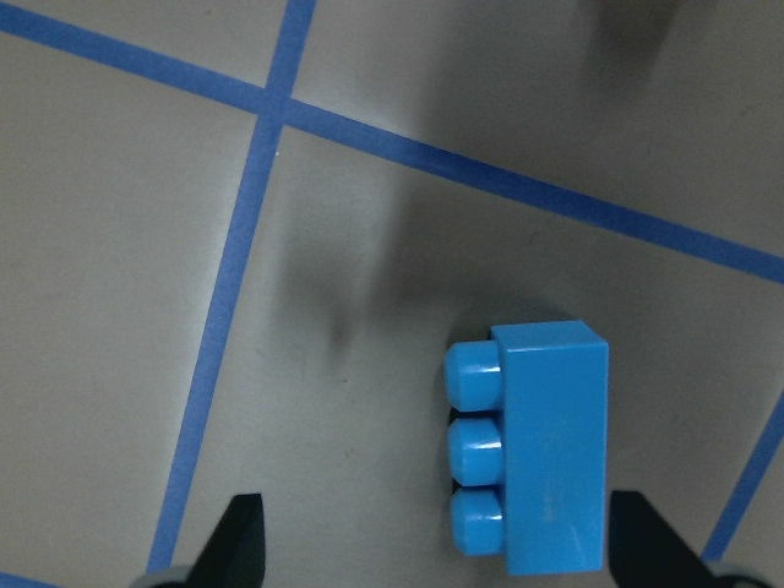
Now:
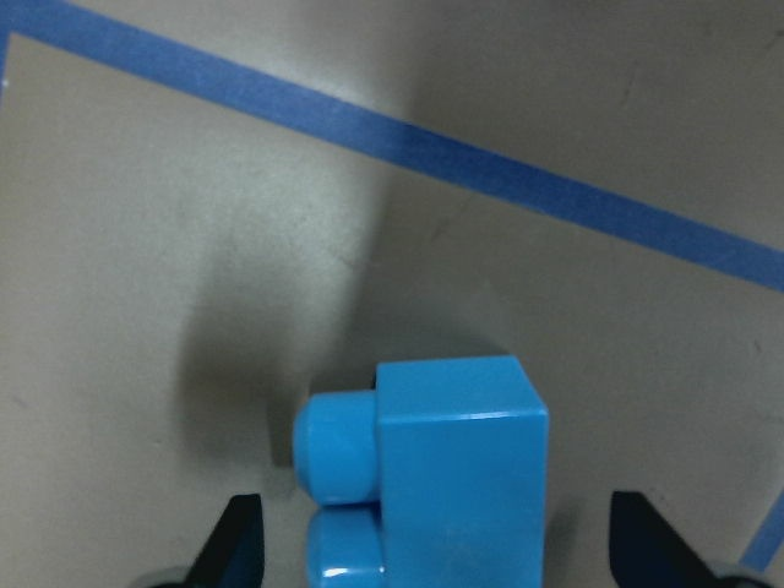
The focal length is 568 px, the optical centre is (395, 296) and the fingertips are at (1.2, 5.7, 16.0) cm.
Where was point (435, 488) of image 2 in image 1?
[538, 395]
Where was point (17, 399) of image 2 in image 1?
[263, 351]
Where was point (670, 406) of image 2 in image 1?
[687, 354]
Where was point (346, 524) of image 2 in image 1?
[477, 427]
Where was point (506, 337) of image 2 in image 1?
[575, 308]
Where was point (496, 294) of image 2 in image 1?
[569, 279]
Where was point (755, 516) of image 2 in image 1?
[751, 437]
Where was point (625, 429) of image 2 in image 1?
[657, 371]
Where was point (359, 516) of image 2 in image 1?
[485, 421]
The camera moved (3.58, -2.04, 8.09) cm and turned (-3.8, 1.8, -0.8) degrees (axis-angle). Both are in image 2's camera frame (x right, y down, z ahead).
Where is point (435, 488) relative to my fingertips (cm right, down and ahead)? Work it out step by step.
In image 1: (538, 395)
Lens distortion: small
Without the rotation = (538, 395) rotated by (3.8, -1.8, 0.8) degrees = (517, 358)
Parallax in y = 358 - 488 = -130 px
Pixels from centre = 358 - 296 = 62 px
Depth = (focal length × move down - pixels from centre × move ahead) / parallax = (568 × (-2.04) - 62 × 8.09) / (-130) = (-1158.72 - 501.58) / (-130) = -1660.3 / (-130) = 12.8 cm
Right of the camera = (x - centre x) × depth / focal length = (435 - 395) × 12.8 / 568 = 0.9 cm
Down from the camera = (y - centre y) × depth / focal length = (488 - 296) × 12.8 / 568 = 4.3 cm
Offset = (right, down, depth) - fingertips = (0.9, 4.3, 12.8) - (1.2, 5.7, 16.0) = (-0.3, -1.4, -3.2) cm
If I closed now, would that point be between the fingertips? maybe
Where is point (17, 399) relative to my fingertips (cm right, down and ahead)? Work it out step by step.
In image 1: (263, 351)
Lens distortion: small
Without the rotation = (263, 351) rotated by (3.8, -1.8, 0.8) degrees = (244, 311)
Parallax in x = 244 - 17 = 227 px
Pixels from centre = 244 - 395 = -151 px
Depth = (focal length × move right - pixels from centre × move ahead) / parallax = (568 × 3.58 - (-151) × 8.09) / 227 = (2033.44 - (-1221.59)) / 227 = 3255.03 / 227 = 14.3 cm
Right of the camera = (x - centre x) × depth / focal length = (17 - 395) × 14.3 / 568 = -9.5 cm
Down from the camera = (y - centre y) × depth / focal length = (399 - 296) × 14.3 / 568 = 2.6 cm
Offset = (right, down, depth) - fingertips = (-9.5, 2.6, 14.3) - (1.2, 5.7, 16.0) = (-10.7, -3.1, -1.7) cm
If I closed now, would that point be between the fingertips? no
